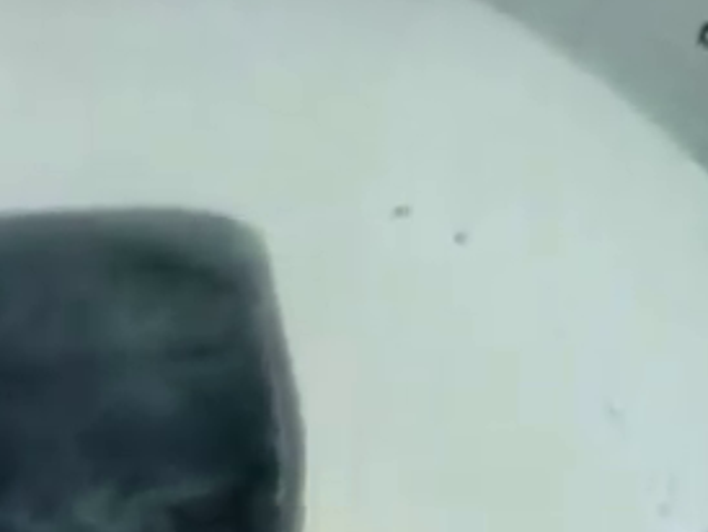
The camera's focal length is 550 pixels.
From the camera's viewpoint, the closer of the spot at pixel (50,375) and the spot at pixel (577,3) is the spot at pixel (50,375).
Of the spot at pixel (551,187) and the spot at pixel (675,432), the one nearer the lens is the spot at pixel (675,432).
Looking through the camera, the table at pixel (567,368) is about 0.240 meters away.
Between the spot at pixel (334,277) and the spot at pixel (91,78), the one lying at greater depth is the spot at pixel (91,78).
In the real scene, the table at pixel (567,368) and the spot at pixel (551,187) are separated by 0.167 meters, point to point.
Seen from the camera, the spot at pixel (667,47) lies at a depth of 1.917 meters.
